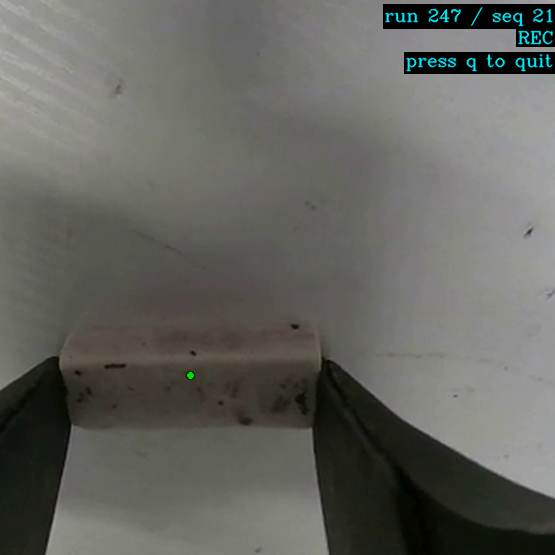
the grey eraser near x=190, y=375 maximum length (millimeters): 51
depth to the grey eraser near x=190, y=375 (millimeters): 135
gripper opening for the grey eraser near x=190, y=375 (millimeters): 22
